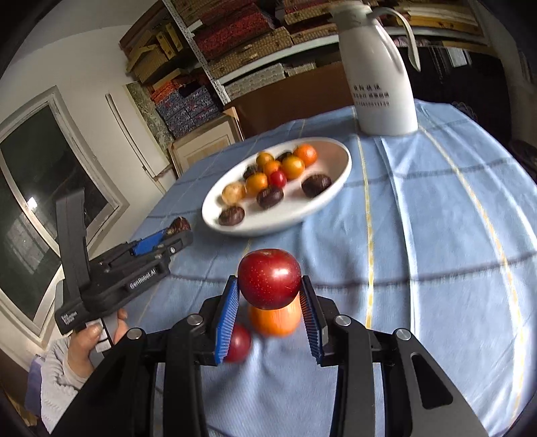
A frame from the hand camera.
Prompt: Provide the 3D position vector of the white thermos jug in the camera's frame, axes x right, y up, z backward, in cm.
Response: 19.2, 28.6, -25.8

